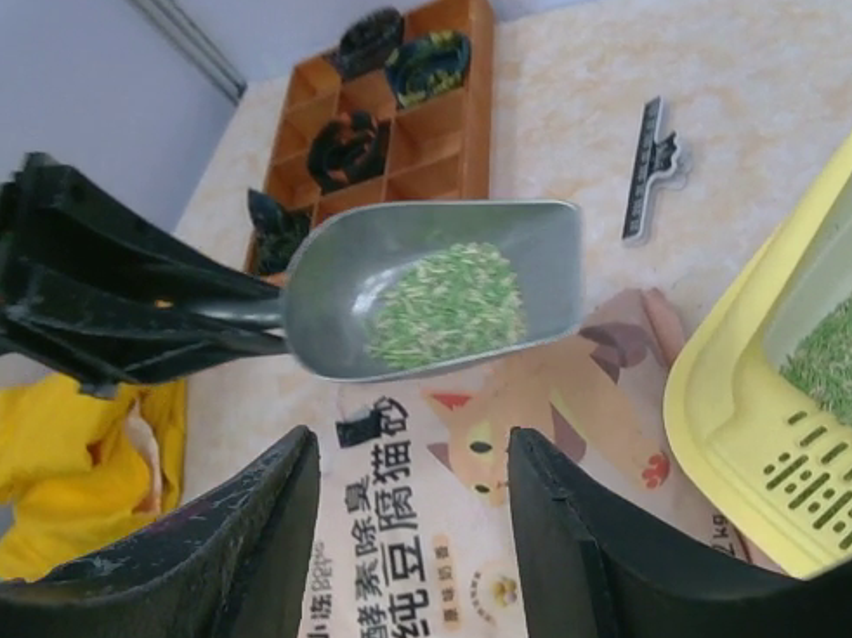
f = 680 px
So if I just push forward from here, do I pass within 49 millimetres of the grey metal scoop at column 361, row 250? No.
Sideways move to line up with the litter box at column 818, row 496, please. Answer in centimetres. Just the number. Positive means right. +18.4
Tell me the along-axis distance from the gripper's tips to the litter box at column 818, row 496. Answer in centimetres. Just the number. 6.9
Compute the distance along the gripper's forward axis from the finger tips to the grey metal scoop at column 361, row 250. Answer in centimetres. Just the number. 16.0
